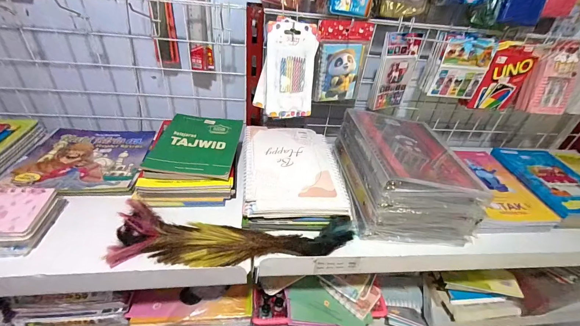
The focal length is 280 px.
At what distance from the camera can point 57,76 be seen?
621 millimetres

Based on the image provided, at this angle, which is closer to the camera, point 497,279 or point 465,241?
point 465,241

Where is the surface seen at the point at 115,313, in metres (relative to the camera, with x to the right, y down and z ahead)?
(-0.289, 0.250, 0.464)

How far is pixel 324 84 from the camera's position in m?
0.543

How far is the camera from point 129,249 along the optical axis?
0.377m

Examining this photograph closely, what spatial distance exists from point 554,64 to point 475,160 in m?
0.233

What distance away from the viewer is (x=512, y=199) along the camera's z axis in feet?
1.743

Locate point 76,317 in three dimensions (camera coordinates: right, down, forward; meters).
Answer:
(-0.346, 0.250, 0.454)

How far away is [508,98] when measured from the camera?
61.7 cm

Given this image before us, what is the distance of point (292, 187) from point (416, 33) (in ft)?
1.317

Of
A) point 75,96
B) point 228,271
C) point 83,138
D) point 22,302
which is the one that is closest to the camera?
point 228,271

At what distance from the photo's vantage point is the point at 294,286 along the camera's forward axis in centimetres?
54.8

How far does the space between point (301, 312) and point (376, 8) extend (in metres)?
0.599

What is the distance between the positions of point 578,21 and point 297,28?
63.9 cm

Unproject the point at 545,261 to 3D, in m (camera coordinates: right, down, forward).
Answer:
(0.451, 0.174, 0.494)

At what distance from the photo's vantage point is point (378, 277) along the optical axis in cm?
63.9

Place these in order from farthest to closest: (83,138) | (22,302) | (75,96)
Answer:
(75,96), (83,138), (22,302)

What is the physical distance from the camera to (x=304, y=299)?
53.9 centimetres

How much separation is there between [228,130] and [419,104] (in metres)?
0.508

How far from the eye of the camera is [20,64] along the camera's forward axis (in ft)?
1.974

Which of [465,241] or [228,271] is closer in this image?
[228,271]

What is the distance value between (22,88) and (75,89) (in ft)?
0.360
